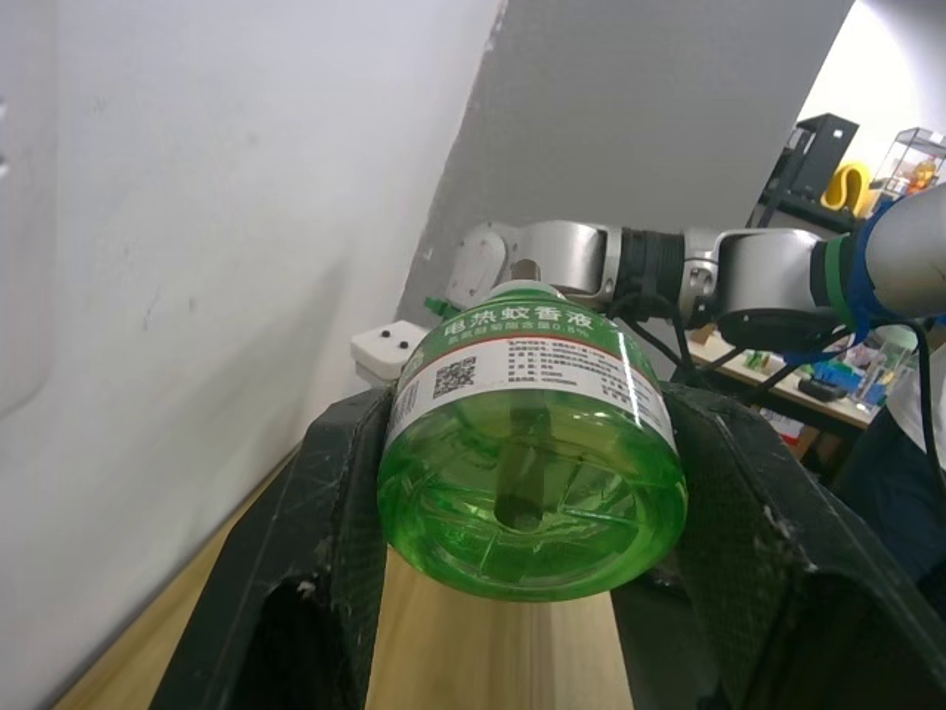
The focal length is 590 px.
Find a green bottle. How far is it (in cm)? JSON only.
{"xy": [529, 479], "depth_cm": 7.6}
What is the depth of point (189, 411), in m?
0.28
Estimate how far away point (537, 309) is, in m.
0.09
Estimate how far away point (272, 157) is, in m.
0.26
